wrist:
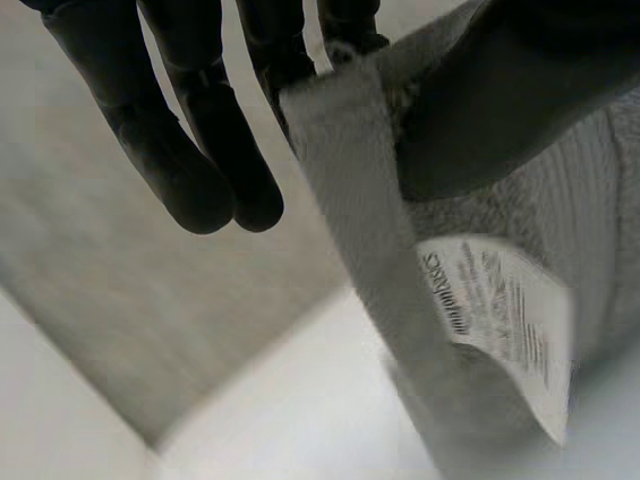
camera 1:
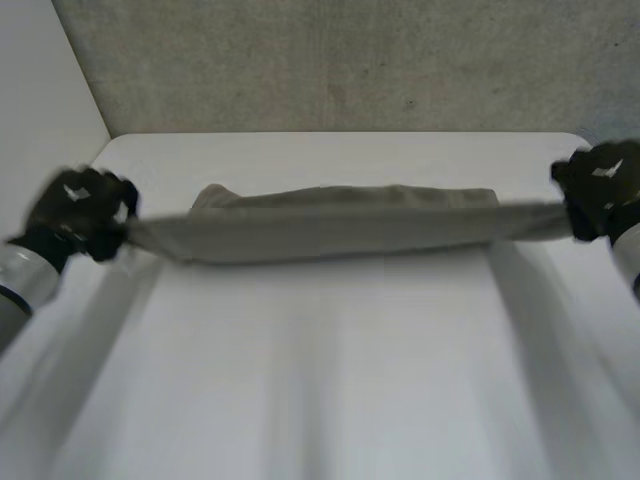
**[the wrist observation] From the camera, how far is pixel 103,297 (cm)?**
60.4

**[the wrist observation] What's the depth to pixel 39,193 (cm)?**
56.8

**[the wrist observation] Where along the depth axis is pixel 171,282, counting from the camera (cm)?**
62.8

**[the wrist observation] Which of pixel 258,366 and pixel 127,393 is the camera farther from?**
pixel 127,393

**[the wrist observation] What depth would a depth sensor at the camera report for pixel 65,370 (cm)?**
58.5

